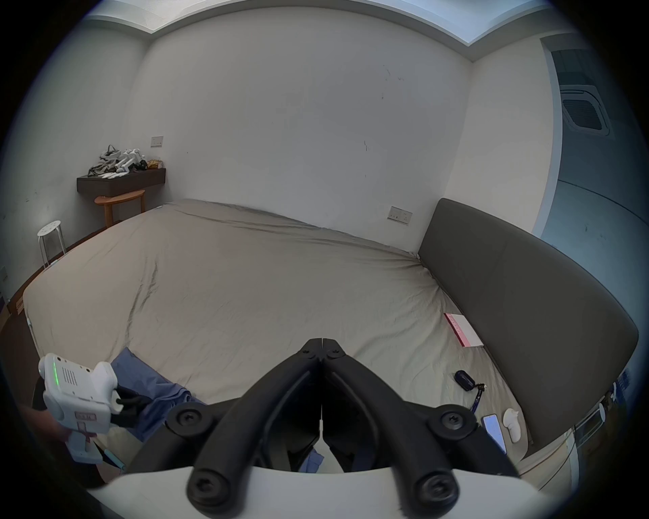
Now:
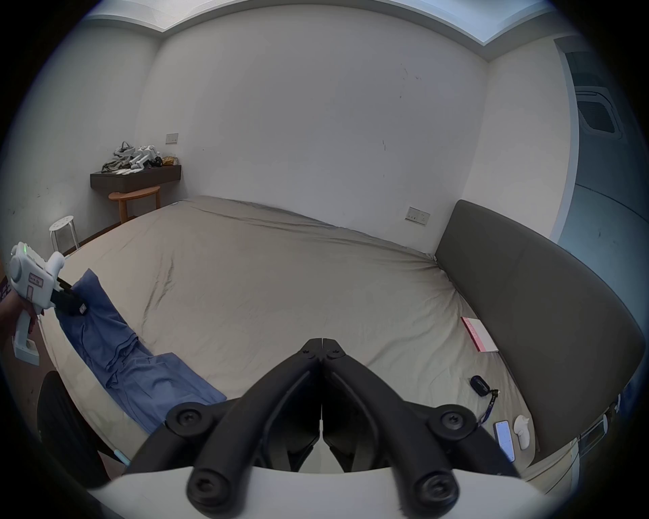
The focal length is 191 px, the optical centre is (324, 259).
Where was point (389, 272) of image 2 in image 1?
[371, 270]
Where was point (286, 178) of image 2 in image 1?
[268, 180]
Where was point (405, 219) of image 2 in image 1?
[387, 218]
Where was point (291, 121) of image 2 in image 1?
[274, 123]
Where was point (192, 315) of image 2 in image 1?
[175, 316]
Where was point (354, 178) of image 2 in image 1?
[336, 179]
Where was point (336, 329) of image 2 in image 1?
[317, 327]
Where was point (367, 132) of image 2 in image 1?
[348, 134]
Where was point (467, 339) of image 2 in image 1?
[451, 334]
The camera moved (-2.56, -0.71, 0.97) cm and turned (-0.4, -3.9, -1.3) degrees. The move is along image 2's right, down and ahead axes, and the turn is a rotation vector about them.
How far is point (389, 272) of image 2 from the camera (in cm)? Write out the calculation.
Same point in image 1: (371, 270)
Lens distortion: small
Without the rotation = (371, 270) rotated by (0.4, 3.9, 1.3) degrees = (385, 270)
Shift in x = 385 − 389 = -4 px, too small to triangulate
Depth by eye ≈ 95.0 cm
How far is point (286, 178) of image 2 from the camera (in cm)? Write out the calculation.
Same point in image 1: (268, 180)
Lens distortion: too large to triangulate
Depth by eye ≈ 127.4 cm
